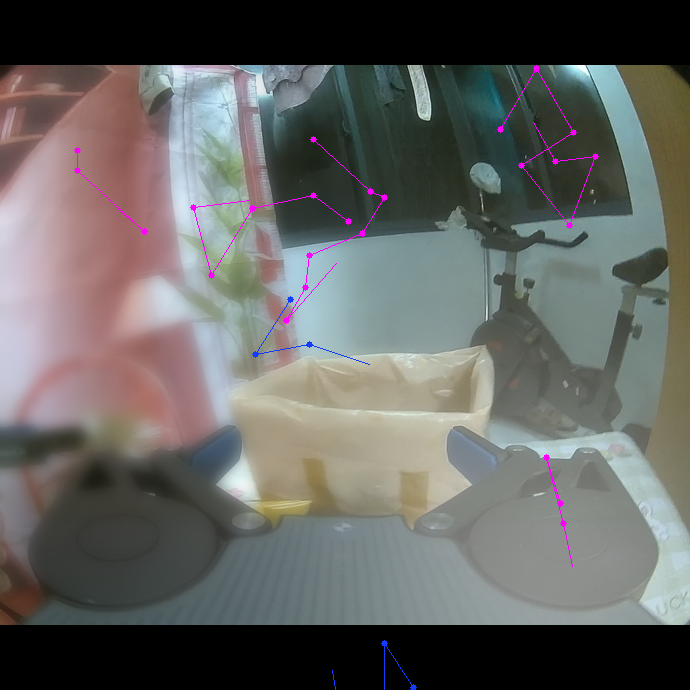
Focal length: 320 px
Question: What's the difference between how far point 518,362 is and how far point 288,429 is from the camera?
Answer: 94 cm

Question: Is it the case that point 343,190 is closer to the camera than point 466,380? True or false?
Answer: false

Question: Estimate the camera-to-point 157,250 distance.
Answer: 63 cm

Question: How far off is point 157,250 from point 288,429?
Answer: 57 cm

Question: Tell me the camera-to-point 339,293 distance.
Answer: 140 cm

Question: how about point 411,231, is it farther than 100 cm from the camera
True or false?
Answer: true

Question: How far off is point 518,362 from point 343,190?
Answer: 120 cm

